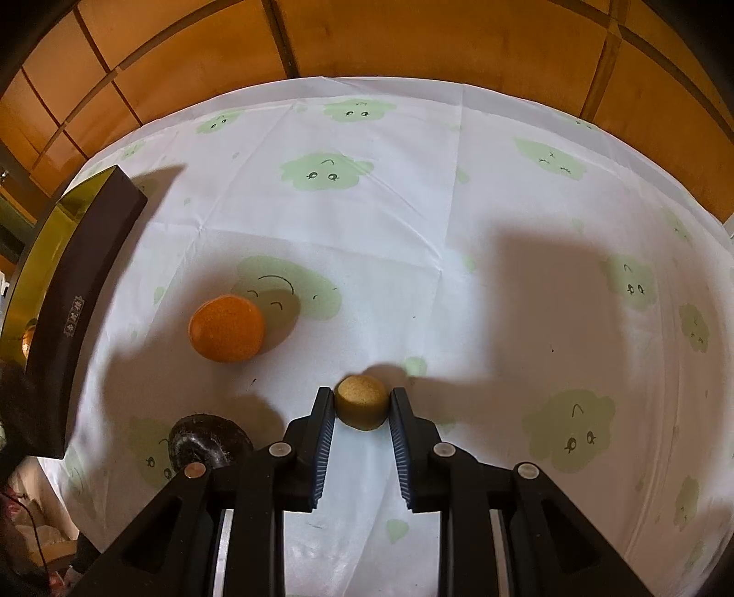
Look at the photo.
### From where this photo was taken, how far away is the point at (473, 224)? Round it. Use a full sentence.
Measured from the camera, the point at (473, 224) is 16 centimeters away.

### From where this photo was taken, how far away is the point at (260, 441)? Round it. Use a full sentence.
Measured from the camera, the point at (260, 441) is 12 centimeters away.

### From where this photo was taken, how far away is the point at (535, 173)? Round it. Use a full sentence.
Measured from the camera, the point at (535, 173) is 17 centimeters away.

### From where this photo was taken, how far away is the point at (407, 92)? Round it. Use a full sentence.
Measured from the camera, the point at (407, 92) is 22 centimeters away.

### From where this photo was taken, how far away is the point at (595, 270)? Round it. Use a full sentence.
Measured from the camera, the point at (595, 270) is 14 centimeters away.

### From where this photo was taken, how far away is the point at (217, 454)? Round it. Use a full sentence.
Measured from the camera, the point at (217, 454) is 10 centimeters away.

